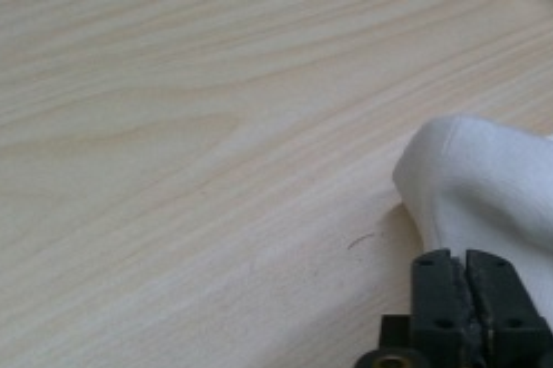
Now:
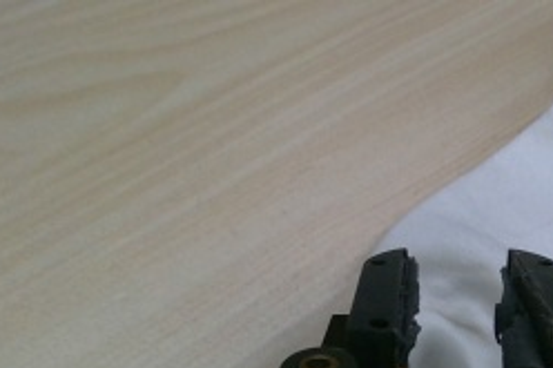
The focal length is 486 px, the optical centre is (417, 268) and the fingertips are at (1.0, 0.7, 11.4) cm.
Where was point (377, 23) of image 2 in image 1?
[437, 71]
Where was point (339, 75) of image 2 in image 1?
[398, 129]
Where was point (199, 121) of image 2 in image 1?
[255, 173]
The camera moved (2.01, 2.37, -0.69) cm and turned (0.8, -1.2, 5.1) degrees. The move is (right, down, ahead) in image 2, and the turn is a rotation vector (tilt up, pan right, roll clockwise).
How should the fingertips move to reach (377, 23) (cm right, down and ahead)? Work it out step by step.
Match in image 1: (437, 71)
Lens distortion: small
With the camera's turn undone = (437, 71) rotated by (-0.8, 1.2, -5.1) degrees = (430, 77)
Disparity in y = 77 − 23 = 54 px
Pixels from centre = 77 − 268 = -191 px
Depth = (focal length × move down − pixels from centre × move ahead) / disparity = (486 × 2.37 − (-191) × (-0.69)) / 54 = (1151.82 − 131.79) / 54 = 1020.03 / 54 = 18.9 cm
Right of the camera = (x − centre x) × depth / focal length = (377 − 417) × 18.9 / 486 = -1.6 cm
Down from the camera = (y − centre y) × depth / focal length = (23 − 268) × 18.9 / 486 = -9.5 cm
From the fingertips = (right, down, depth) − fingertips = (-1.6, -9.5, 18.9) − (1.0, 0.7, 11.4) = (-2.6, -10.2, 7.5) cm
Between the fingers? no
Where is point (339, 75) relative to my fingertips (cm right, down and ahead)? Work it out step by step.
Match in image 1: (398, 129)
Lens distortion: small
With the camera's turn undone = (398, 129) rotated by (-0.8, 1.2, -5.1) degrees = (396, 138)
Disparity in y = 138 − 75 = 63 px
Pixels from centre = 138 − 268 = -130 px
Depth = (focal length × move down − pixels from centre × move ahead) / disparity = (486 × 2.37 − (-130) × (-0.69)) / 63 = (1151.82 − 89.7) / 63 = 1062.12 / 63 = 16.9 cm
Right of the camera = (x − centre x) × depth / focal length = (339 − 417) × 16.9 / 486 = -2.7 cm
Down from the camera = (y − centre y) × depth / focal length = (75 − 268) × 16.9 / 486 = -6.7 cm
From the fingertips = (right, down, depth) − fingertips = (-2.7, -6.7, 16.9) − (1.0, 0.7, 11.4) = (-3.7, -7.4, 5.5) cm
Between the fingers? no
